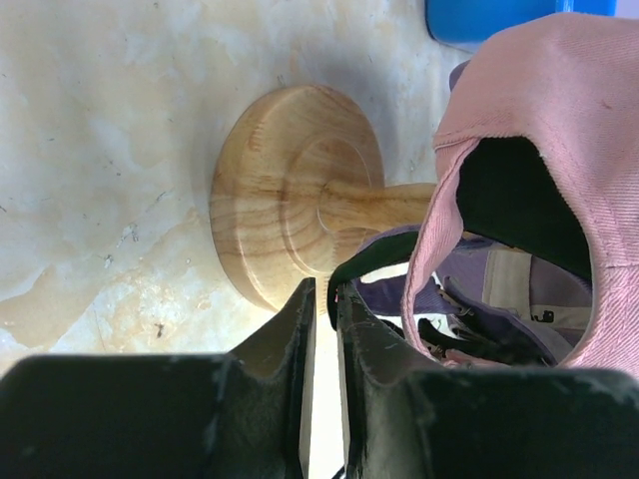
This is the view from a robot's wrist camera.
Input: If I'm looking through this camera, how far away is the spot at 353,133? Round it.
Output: About 27 cm from the camera.
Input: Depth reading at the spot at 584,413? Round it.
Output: I'd estimate 3 cm.
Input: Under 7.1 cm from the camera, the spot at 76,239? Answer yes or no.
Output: No.
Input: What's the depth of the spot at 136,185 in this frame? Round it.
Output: It's roughly 18 cm from the lens.
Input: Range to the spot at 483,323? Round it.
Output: Roughly 19 cm from the viewpoint.
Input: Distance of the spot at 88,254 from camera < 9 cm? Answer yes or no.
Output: No.
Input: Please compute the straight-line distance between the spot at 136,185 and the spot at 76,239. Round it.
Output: My estimate is 4 cm.
